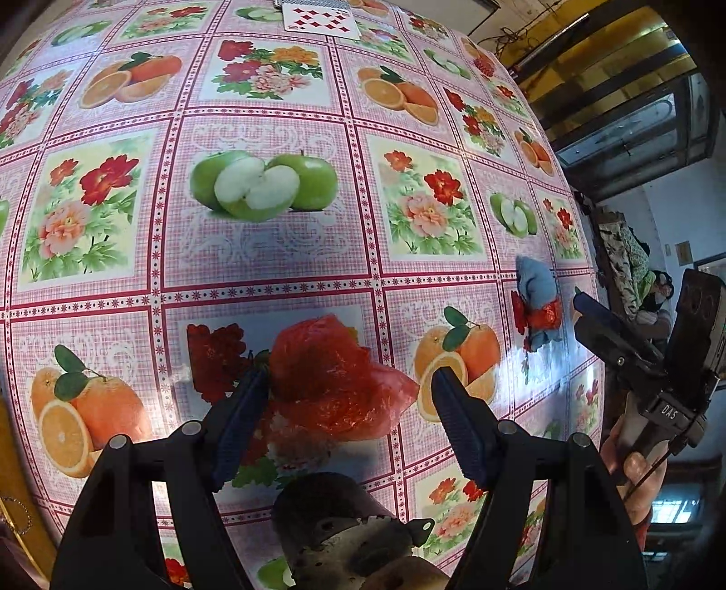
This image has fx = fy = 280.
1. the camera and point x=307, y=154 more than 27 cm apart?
No.
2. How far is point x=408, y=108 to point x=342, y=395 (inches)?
9.5 in.
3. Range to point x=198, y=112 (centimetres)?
13.4 cm.
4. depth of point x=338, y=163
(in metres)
0.167 m.
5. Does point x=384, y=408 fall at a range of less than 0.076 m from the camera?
No.
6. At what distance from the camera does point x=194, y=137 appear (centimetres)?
13.2 cm.
